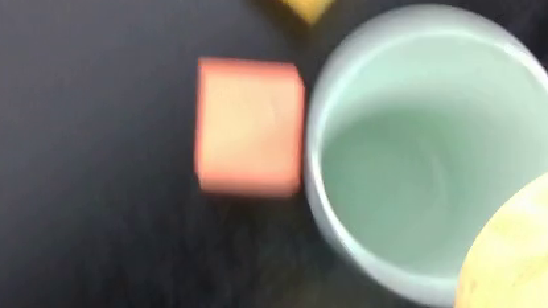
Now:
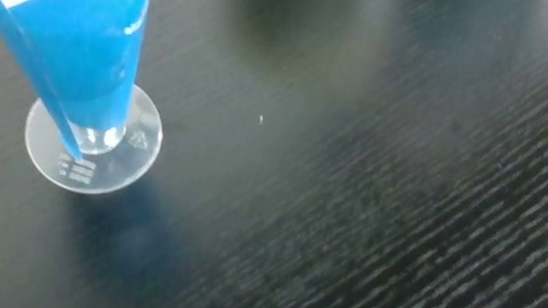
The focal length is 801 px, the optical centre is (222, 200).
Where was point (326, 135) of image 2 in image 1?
out of view
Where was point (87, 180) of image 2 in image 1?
out of view
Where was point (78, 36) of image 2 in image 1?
out of view
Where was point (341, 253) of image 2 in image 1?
out of view
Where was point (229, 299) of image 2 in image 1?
out of view
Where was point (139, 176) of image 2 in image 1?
out of view
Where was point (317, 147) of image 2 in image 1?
out of view
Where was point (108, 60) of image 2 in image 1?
out of view
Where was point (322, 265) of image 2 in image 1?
out of view
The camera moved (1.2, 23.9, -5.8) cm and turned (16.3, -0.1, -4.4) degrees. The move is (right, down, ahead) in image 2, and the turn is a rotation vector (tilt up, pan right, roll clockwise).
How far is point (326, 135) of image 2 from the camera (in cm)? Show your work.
In image 1: out of view, so can't triangulate
Depth by eye ≈ 32.3 cm
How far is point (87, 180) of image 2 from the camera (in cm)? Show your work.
In image 1: out of view, so can't triangulate
Depth by eye ≈ 30.7 cm
